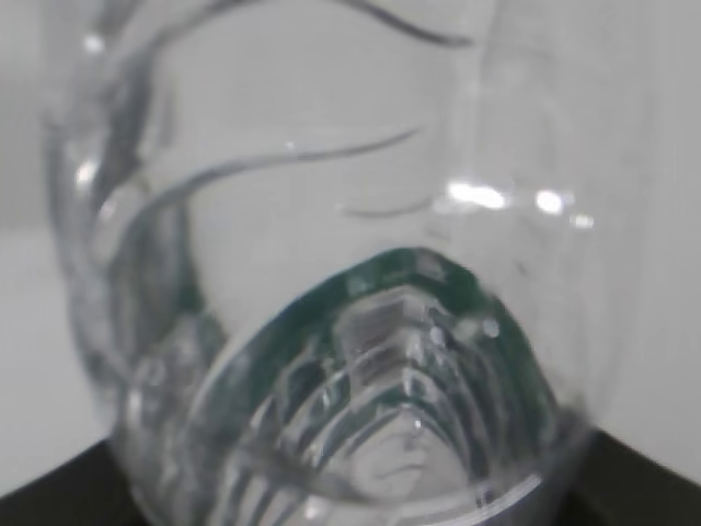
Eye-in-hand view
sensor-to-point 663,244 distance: 39.8 cm.
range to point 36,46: 21.4 cm.
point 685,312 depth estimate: 39.0 cm.
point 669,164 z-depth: 40.2 cm.
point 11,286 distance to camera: 24.0 cm.
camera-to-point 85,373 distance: 28.5 cm.
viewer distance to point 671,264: 39.5 cm.
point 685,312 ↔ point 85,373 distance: 39.4 cm.
